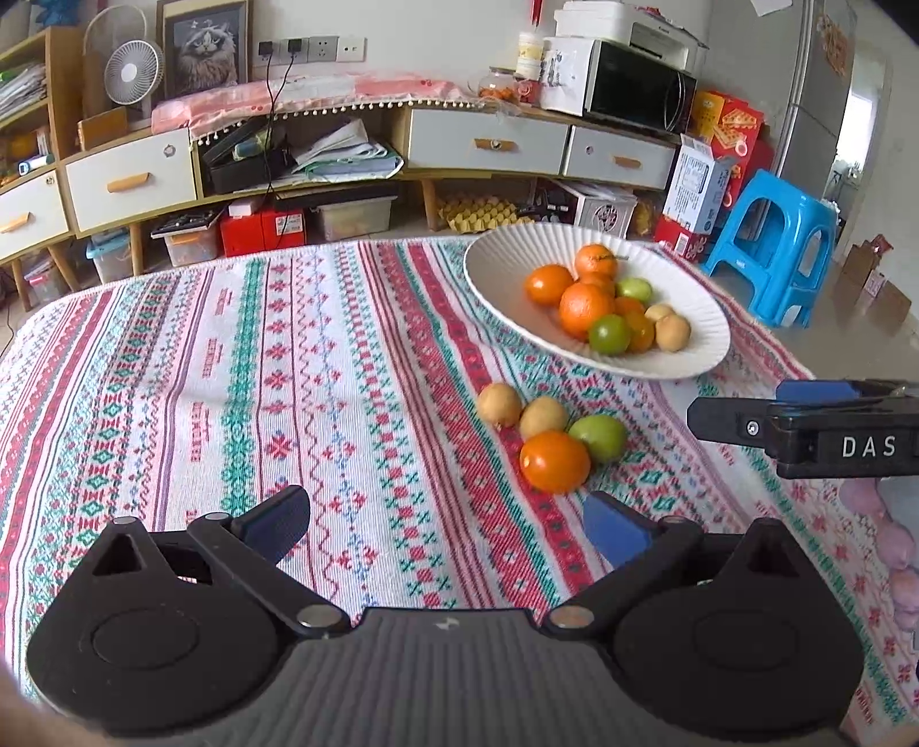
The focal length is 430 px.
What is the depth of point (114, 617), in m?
0.046
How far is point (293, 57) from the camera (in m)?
0.892
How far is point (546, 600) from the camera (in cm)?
17.0
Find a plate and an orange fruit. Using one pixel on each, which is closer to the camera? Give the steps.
Plate: pixel (499, 260), depth ≈ 33.0 cm
Orange fruit: pixel (553, 460), depth ≈ 20.2 cm
Comparison: 20.2 < 33.0
Closer: orange fruit
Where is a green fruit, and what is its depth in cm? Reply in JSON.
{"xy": [604, 436], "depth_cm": 21.7}
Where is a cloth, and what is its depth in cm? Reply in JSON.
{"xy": [164, 397], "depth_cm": 22.2}
